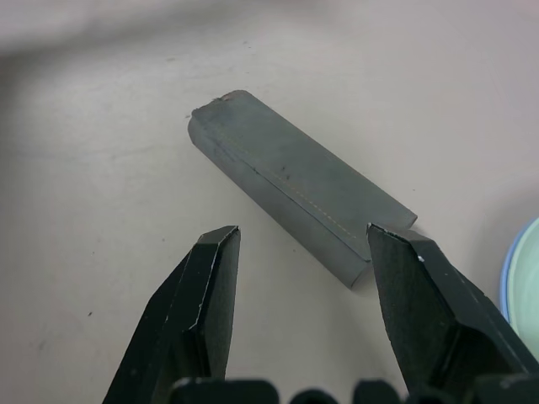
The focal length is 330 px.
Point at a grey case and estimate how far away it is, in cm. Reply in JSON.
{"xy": [315, 195], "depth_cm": 14.7}
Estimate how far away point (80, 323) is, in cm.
12.6
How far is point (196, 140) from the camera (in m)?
0.178
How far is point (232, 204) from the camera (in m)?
0.167
